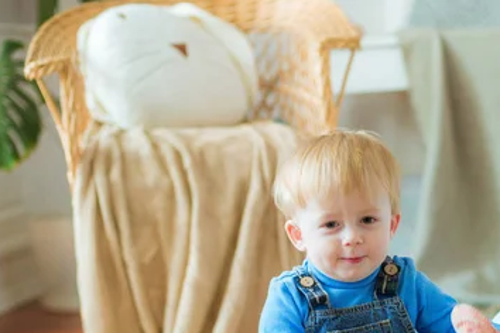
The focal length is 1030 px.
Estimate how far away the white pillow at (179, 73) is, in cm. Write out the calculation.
Endpoints: (79, 65), (255, 65)
Real span ≈ 37.0 cm
Span in the image = 255 − 79 = 176 px
Depth = focal length × real span / span in the image = 1030 × 37.0 / 176 = 216.5 cm
